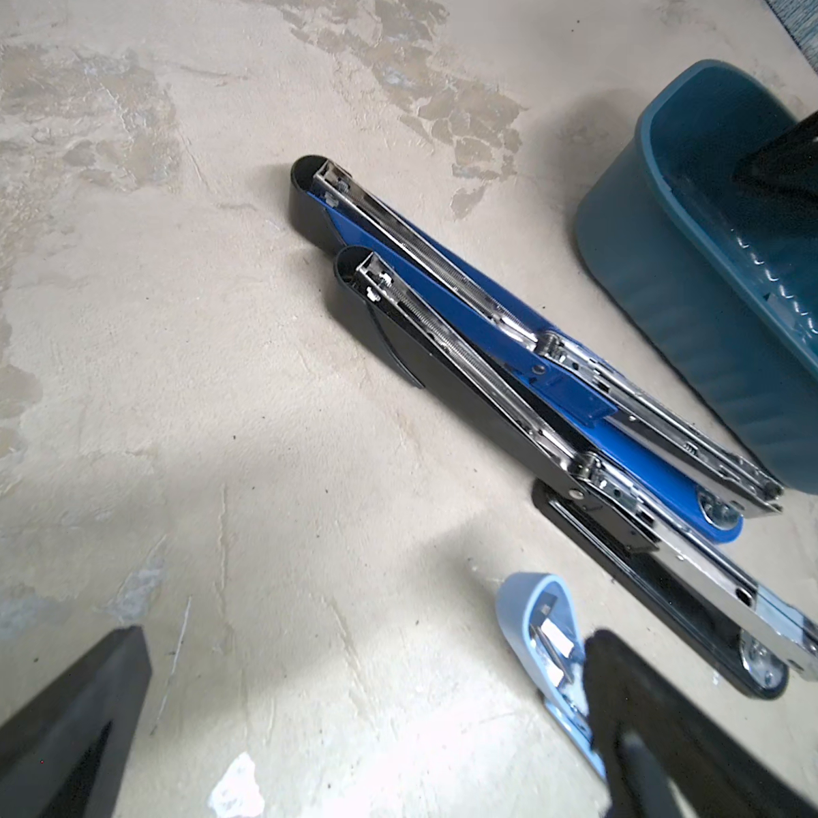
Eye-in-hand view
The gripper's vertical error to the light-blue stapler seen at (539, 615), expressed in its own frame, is 6.0 centimeters down.
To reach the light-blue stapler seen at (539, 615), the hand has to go right.
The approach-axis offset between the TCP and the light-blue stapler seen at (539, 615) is 5.7 centimeters.
